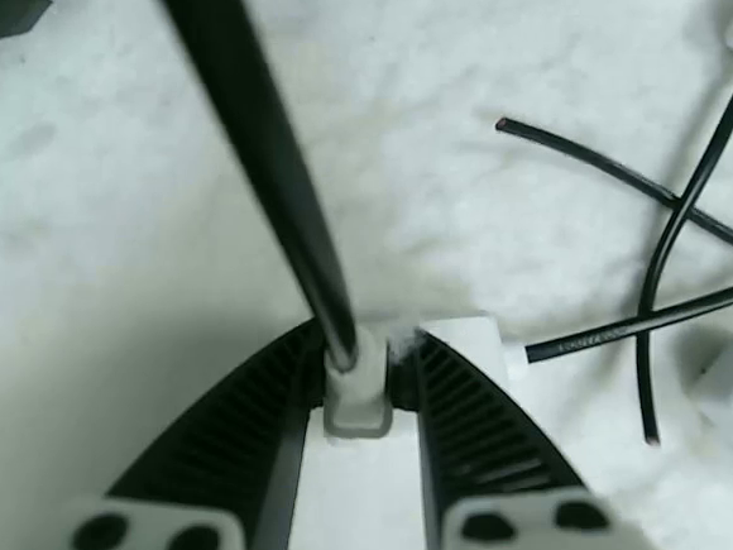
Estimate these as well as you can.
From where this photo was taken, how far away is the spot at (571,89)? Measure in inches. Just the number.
6.9

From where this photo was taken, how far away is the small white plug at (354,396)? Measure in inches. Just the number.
4.7

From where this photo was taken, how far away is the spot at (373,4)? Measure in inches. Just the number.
7.0

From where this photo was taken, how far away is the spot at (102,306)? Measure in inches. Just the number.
6.2

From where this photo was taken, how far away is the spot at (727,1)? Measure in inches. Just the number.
7.2

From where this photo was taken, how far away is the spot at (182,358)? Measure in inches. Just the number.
6.1

